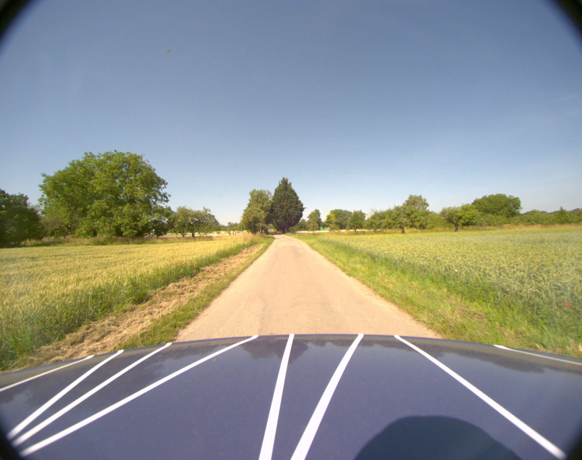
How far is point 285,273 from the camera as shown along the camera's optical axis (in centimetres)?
797

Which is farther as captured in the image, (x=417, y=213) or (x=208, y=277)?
(x=417, y=213)

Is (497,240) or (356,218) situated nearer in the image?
(497,240)

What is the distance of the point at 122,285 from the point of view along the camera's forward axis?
4.79m

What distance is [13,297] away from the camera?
440cm

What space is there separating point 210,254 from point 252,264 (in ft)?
7.00

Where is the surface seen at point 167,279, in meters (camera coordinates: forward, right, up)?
(6.23, -3.80, -1.43)

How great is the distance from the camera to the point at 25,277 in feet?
22.2

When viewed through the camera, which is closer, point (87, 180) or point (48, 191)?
point (48, 191)

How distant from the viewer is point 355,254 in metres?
10.5

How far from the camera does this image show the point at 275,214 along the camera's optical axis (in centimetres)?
6516

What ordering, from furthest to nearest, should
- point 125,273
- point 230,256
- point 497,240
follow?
1. point 497,240
2. point 230,256
3. point 125,273

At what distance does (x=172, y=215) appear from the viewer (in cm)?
3388

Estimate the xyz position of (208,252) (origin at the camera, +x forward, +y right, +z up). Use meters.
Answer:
(11.91, -4.90, -1.19)

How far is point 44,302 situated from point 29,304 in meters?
0.26

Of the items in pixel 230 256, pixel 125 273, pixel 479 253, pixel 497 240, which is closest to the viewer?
pixel 125 273

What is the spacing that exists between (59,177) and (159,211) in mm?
11546

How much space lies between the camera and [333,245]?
1463cm

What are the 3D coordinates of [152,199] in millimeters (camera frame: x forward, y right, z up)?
(36932, -25237, 5950)

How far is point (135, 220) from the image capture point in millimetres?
34078

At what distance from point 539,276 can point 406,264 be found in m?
3.03

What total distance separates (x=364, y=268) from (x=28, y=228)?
40993 mm

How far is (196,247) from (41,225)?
28.7 metres
